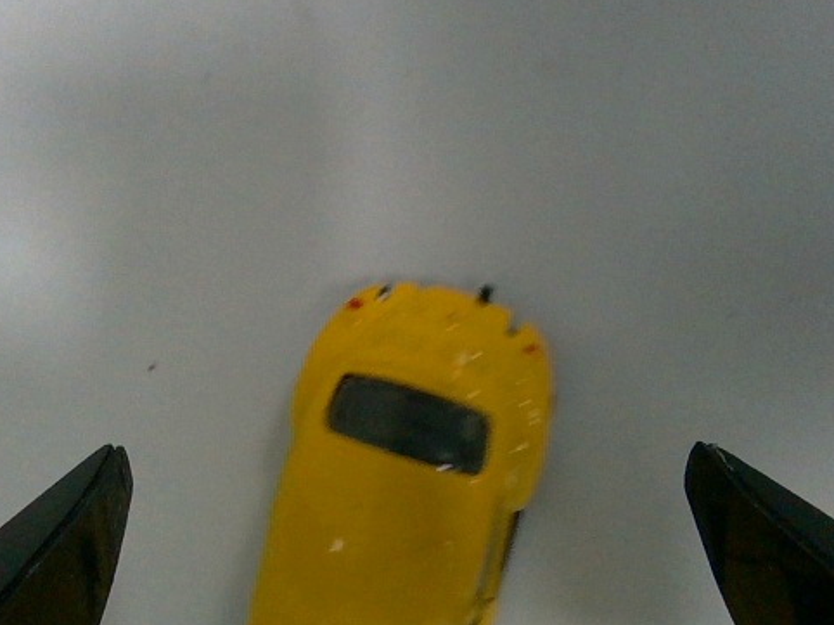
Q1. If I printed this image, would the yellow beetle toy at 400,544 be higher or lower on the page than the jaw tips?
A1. lower

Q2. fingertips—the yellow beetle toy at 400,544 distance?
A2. 1.4 centimeters

